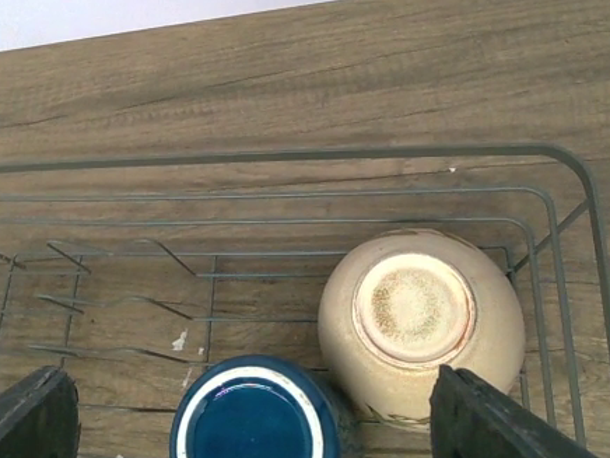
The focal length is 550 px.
Prompt: checking depth order, the spot at (150,112) or the spot at (203,355) nearer the camera? Use a full sentence.
Response: Comparing the spot at (150,112) with the spot at (203,355), the nearer to the camera is the spot at (203,355).

Prompt: What's the distance to the spot at (558,408) from the camera position? Use a full sentence.
Response: Relative to the camera, the spot at (558,408) sits at a depth of 0.336 metres.

Prompt: Looking at this photo, what's the depth of the spot at (58,177)? Use a full sentence.
Response: The z-distance from the camera to the spot at (58,177) is 0.451 metres.

Prompt: What's the camera depth reading for the spot at (596,111)? Use a full sentence.
Response: The camera's distance to the spot at (596,111) comes out to 0.392 metres.

Prompt: Checking: how far is the spot at (245,143) from my camera right now? Use a full sentence.
Response: Seen from the camera, the spot at (245,143) lies at a depth of 0.431 metres.

Prompt: How far is the spot at (150,112) to the spot at (558,408)? Use a full sentence.
Response: The spot at (558,408) lies at a distance from the spot at (150,112) of about 0.366 metres.

Prompt: What is the depth value of the spot at (213,311)? Use a full sentence.
Response: From where the picture was taken, the spot at (213,311) is about 0.388 metres away.

